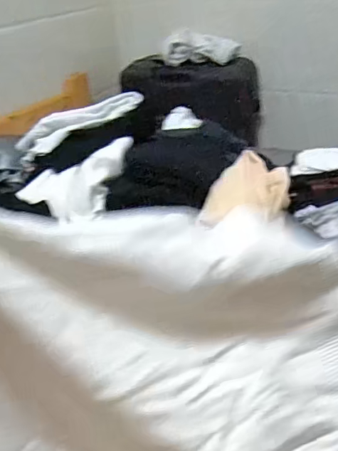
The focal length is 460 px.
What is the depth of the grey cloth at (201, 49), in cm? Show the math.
Opposite edges: (162, 47), (241, 47)
True span ≈ 27.0 cm
Span in pixels = 241 - 162 = 79 px
Depth = focal length * true span / span in pixels = 460 * 27.0 / 79 = 157.2 cm
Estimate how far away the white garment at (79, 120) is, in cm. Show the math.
Opposite edges: (18, 150), (135, 91)
True span ≈ 32.3 cm
Span in pixels = sqrt((135 - 18)^2 + (150 - 91)^2) = 131 px
Depth = focal length * true span / span in pixels = 460 * 32.3 / 131 = 113.4 cm
